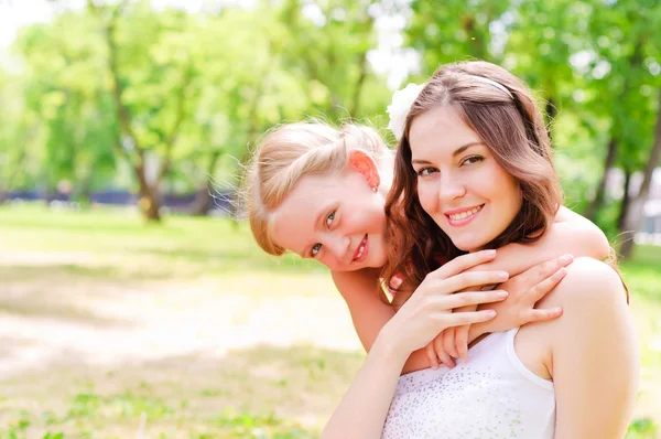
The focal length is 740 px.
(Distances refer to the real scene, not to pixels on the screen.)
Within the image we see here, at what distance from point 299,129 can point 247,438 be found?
9.19ft

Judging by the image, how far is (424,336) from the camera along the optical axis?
196 centimetres

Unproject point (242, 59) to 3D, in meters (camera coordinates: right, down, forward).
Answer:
(-3.46, -6.34, 29.23)

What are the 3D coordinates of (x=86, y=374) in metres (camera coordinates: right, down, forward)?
(-2.24, 1.42, 6.78)

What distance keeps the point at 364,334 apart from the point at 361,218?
1.26 ft

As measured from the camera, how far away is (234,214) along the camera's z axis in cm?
319

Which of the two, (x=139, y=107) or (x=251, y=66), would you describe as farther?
(x=139, y=107)

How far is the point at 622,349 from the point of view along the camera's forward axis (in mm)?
1662

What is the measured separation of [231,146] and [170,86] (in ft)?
21.1

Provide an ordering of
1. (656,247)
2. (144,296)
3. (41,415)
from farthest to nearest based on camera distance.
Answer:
(656,247) → (144,296) → (41,415)

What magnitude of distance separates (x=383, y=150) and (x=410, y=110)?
30.1 inches

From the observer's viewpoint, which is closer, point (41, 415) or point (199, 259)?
point (41, 415)

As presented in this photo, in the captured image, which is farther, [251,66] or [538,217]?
[251,66]

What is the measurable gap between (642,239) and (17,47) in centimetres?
3655

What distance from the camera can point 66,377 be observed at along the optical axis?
661cm

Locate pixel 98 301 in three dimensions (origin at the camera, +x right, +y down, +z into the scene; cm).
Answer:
(-343, 121, 1094)

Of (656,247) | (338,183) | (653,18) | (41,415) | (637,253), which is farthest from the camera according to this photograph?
(656,247)

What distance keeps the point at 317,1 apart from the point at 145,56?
33.2 ft

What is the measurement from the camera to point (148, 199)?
108 feet

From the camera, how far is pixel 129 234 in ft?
84.2

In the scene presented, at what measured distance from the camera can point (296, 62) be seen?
3130 centimetres

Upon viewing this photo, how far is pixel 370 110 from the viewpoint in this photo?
31156 millimetres

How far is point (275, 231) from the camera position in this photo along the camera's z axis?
2504 mm
